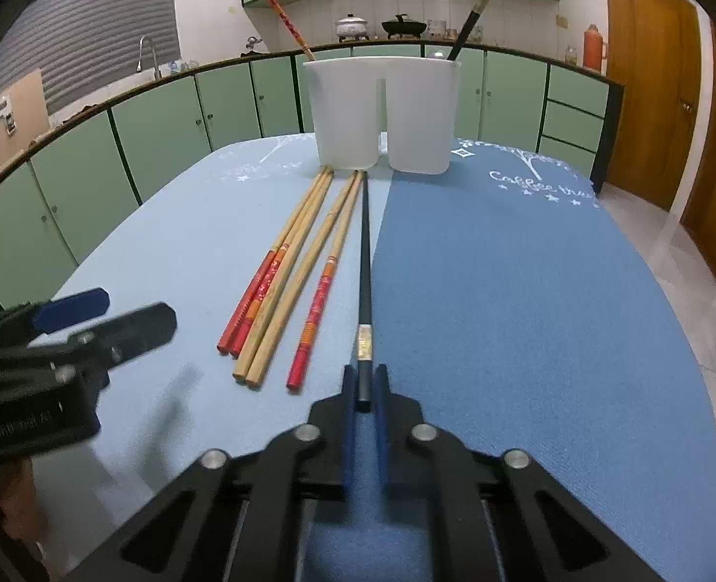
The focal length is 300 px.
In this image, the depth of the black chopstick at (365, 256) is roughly 18.4cm.
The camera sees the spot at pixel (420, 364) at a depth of 13.2cm.
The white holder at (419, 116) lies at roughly 24.6cm from the camera.
